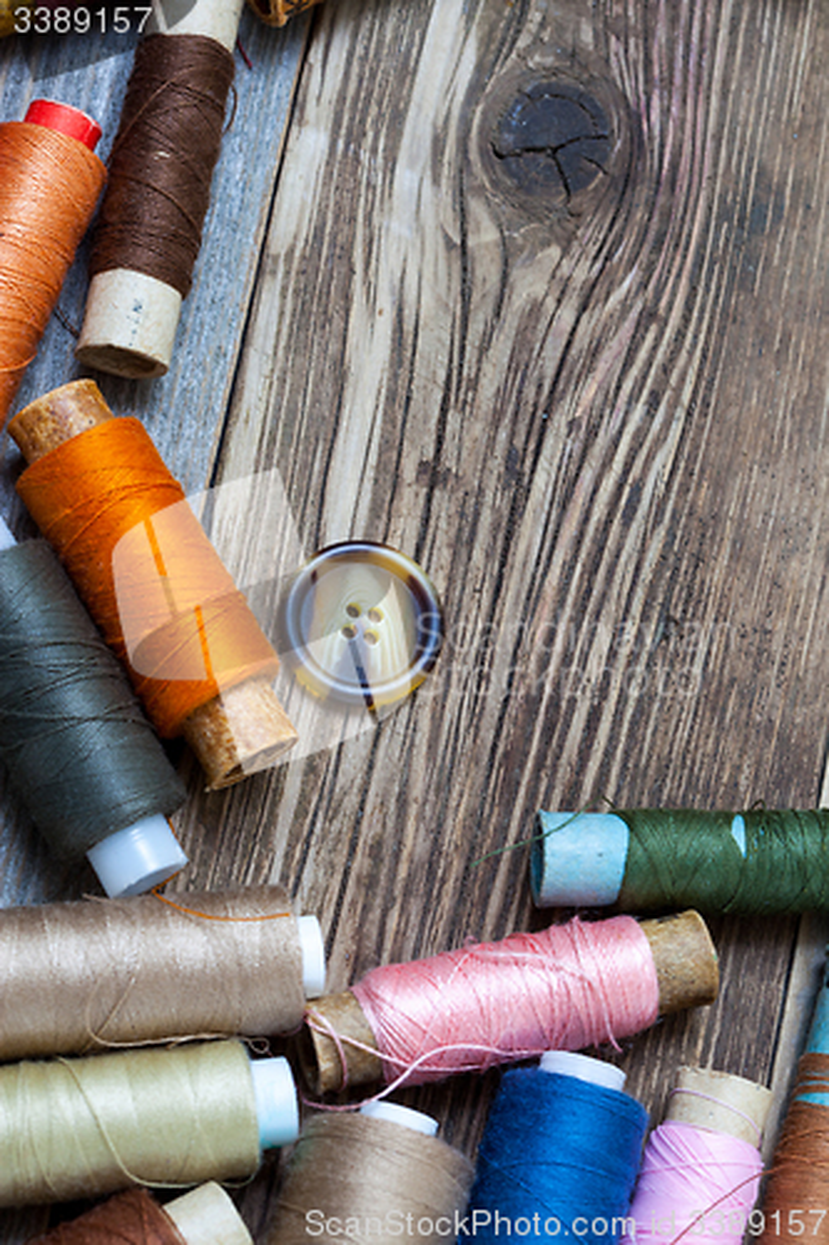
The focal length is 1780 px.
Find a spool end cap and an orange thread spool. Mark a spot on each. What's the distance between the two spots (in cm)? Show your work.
Spool end cap: pixel (138, 857), depth ≈ 27.5 cm
Orange thread spool: pixel (145, 571), depth ≈ 27.7 cm
Difference across the image ≈ 4.4 cm
Depth difference = 27.7 - 27.5 = 0.2 cm
Straight-line distance = √(difference across the image² + depth difference²) = √(4.4² + 0.2²) = 4.4 cm
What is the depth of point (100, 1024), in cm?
26.9
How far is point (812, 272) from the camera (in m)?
0.319
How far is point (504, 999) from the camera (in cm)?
28.0
